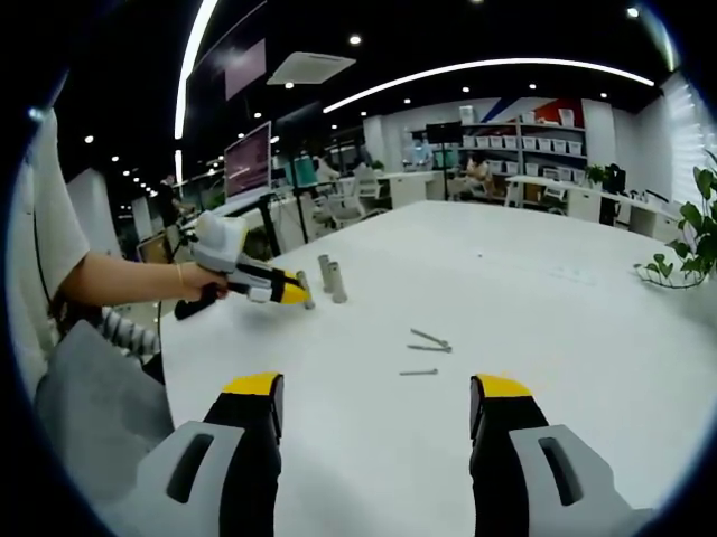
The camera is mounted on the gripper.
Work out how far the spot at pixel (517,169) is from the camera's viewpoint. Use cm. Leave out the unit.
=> 394
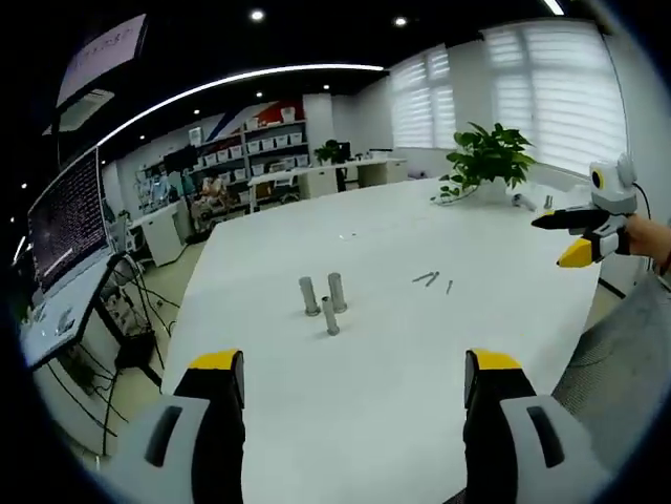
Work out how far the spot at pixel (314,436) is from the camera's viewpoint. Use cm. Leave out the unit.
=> 18
